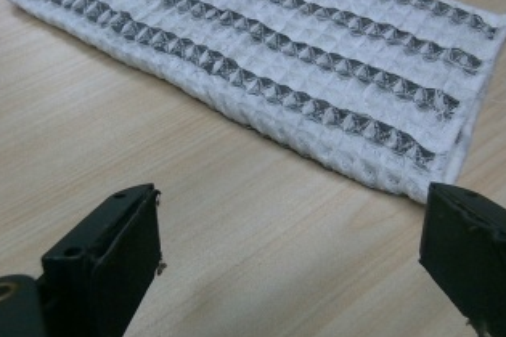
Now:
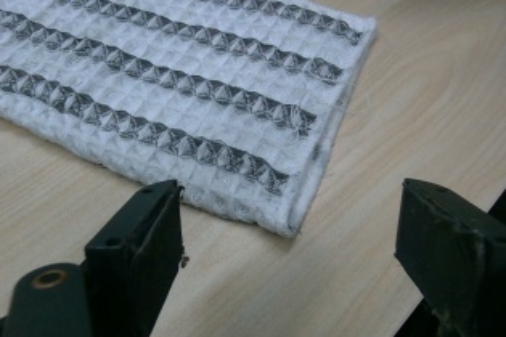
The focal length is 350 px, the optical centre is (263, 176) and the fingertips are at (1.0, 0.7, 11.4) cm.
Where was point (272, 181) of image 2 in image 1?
[417, 157]
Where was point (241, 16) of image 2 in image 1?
[375, 3]
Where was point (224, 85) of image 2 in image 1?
[363, 65]
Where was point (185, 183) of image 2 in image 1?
[335, 149]
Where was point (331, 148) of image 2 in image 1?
[472, 134]
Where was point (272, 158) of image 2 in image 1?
[417, 136]
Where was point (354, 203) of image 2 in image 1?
[499, 187]
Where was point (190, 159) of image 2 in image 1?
[337, 129]
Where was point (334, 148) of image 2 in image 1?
[474, 134]
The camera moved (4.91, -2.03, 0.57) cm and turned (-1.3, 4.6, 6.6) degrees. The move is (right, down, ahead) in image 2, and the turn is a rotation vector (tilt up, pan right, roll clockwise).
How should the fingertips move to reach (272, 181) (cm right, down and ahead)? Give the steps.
Match in image 1: (417, 157)
Lens distortion: small
With the camera's turn undone = (417, 157) rotated by (1.3, -4.6, -6.6) degrees = (381, 134)
Shift in x = 381 − 272 = 109 px
Pixels from centre = 381 − 263 = 118 px
Depth = (focal length × move right − pixels from centre × move ahead) / shift = (350 × 4.91 − 118 × 0.57) / 109 = (1718.5 − 67.26) / 109 = 1651.24 / 109 = 15.1 cm
Right of the camera = (x − centre x) × depth / focal length = (272 − 263) × 15.1 / 350 = 0.4 cm
Down from the camera = (y − centre y) × depth / focal length = (181 − 176) × 15.1 / 350 = 0.2 cm
Offset = (right, down, depth) − fingertips = (0.4, 0.2, 15.1) − (1.0, 0.7, 11.4) = (-0.6, -0.5, 3.7) cm
Is that point where the fingertips would close? no
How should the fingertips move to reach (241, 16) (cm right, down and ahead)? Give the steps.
Match in image 1: (375, 3)
Lens distortion: small
With the camera's turn undone = (375, 3) rotated by (1.3, -4.6, -6.6) degrees = (325, -14)
Shift in x = 325 − 241 = 84 px
Pixels from centre = 325 − 263 = 62 px
Depth = (focal length × move right − pixels from centre × move ahead) / shift = (350 × 4.91 − 62 × 0.57) / 84 = (1718.5 − 35.34) / 84 = 1683.16 / 84 = 20.0 cm
Right of the camera = (x − centre x) × depth / focal length = (241 − 263) × 20.0 / 350 = -1.3 cm
Down from the camera = (y − centre y) × depth / focal length = (16 − 176) × 20.0 / 350 = -9.1 cm
Offset = (right, down, depth) − fingertips = (-1.3, -9.1, 20.0) − (1.0, 0.7, 11.4) = (-2.3, -9.8, 8.6) cm
Is that point where the fingertips would close? no
